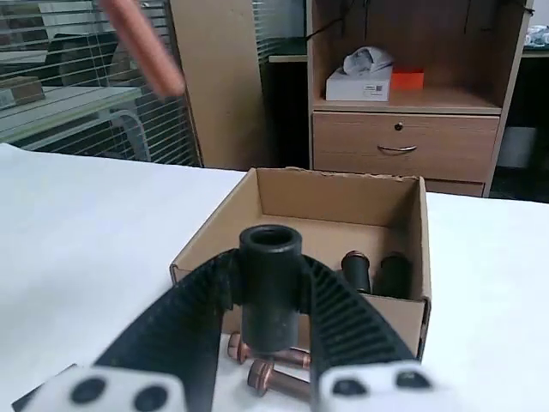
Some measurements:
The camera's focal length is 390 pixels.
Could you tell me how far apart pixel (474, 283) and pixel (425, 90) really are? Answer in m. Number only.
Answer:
0.832
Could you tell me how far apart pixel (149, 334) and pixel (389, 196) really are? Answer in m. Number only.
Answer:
0.259
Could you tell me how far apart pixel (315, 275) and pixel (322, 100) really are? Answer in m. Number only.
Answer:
0.911
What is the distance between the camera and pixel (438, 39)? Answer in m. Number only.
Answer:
0.997
